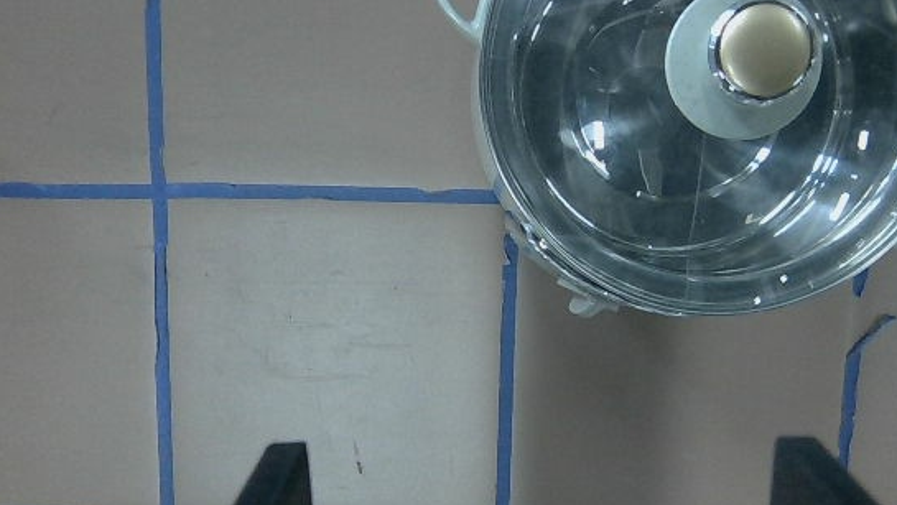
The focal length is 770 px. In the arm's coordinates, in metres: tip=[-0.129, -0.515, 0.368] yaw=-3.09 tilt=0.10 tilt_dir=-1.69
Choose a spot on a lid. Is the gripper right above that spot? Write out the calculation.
Lid: at (725, 66)
Where the gripper would land: (505, 274)
Offset right in the image ≈ 0.089 m
Offset up in the image ≈ 0.105 m
Image right, in the arm's axes = (cos(yaw), sin(yaw)) = (cos(-3.09), sin(-3.09)) = (-0.999, -0.052)
Image up, in the arm's axes = (-sin(yaw), cos(yaw)) = (0.052, -0.999)
Move = offset right × image right + offset up × image up = 0.089 × (-0.999, -0.052) + 0.105 × (0.052, -0.999) = (-0.083, -0.110) m
New position = tip + move = (-0.129, -0.515) + (-0.083, -0.110) = (-0.212, -0.625) m
Length of the move = √((-0.083)² + (-0.110)²) = 0.138 m
Lined up (within 0.02 m)? 0.138 ≥ 0.02, so no
